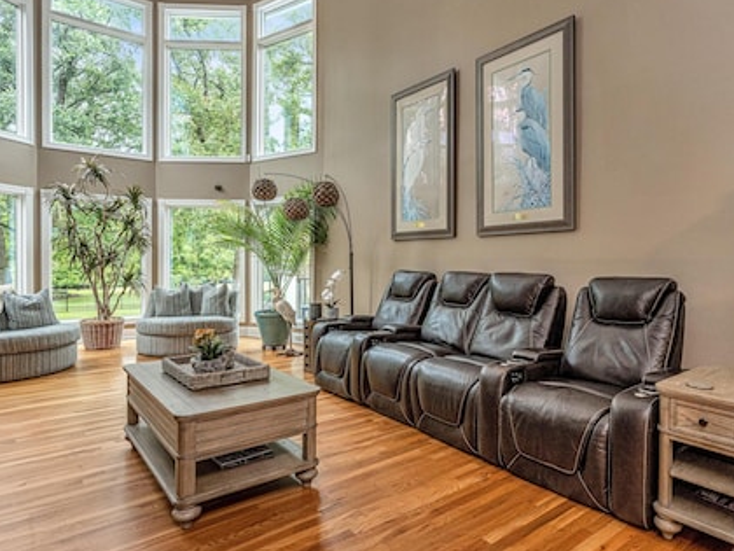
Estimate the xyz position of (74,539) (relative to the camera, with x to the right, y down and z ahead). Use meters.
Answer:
(-1.22, 1.10, 2.24)

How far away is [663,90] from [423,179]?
2.27m

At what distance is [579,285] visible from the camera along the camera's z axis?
3.39m

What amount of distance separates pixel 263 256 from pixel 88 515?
157 inches

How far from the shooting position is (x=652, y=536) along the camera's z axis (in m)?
2.12

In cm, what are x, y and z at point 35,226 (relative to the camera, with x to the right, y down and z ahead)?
(-421, -64, 679)

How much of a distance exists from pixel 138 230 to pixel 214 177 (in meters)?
1.31

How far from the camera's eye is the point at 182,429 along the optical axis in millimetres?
2321

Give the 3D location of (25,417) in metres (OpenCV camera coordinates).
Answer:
(-2.49, 1.04, 3.93)

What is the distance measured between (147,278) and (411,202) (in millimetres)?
4417

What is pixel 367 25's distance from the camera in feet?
18.4

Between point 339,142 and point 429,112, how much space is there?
5.74 ft

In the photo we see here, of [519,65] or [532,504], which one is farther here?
[519,65]

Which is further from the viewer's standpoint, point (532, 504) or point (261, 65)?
point (261, 65)

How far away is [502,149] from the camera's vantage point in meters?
3.93

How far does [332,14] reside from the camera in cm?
626

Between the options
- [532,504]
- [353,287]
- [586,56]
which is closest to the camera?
[532,504]

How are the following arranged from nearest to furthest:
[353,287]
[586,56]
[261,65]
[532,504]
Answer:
[532,504], [586,56], [353,287], [261,65]

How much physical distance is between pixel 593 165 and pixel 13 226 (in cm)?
685

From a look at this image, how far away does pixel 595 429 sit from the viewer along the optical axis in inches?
90.6

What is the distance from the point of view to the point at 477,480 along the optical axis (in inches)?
107

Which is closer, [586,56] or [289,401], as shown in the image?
[289,401]

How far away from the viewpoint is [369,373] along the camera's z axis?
3.86m
